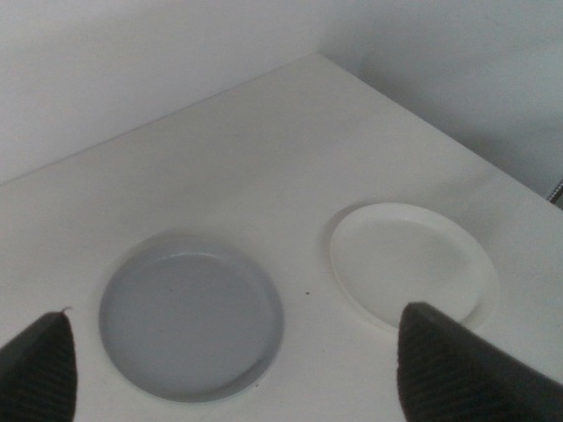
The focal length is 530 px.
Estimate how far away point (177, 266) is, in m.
0.597
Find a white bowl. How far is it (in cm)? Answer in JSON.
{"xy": [411, 263], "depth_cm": 61.7}
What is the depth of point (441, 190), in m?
0.707
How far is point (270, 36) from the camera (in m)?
0.822
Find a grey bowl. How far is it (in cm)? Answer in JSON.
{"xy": [190, 325], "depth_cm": 54.9}
